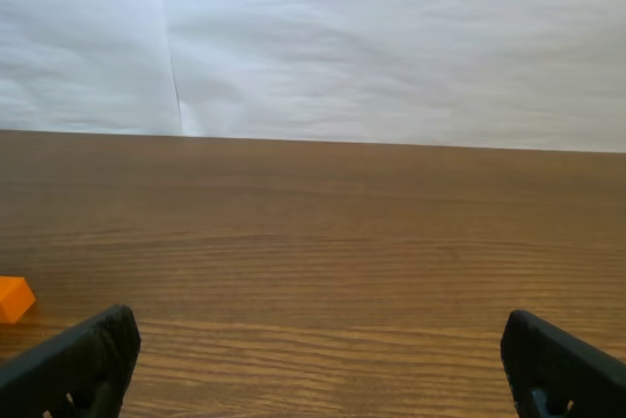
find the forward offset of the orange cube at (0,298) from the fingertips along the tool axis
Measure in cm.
14.9 centimetres forward.
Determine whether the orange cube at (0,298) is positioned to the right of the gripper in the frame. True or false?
False
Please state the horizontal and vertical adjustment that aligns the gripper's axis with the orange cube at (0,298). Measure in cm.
25.0 centimetres left and 12.4 centimetres down.
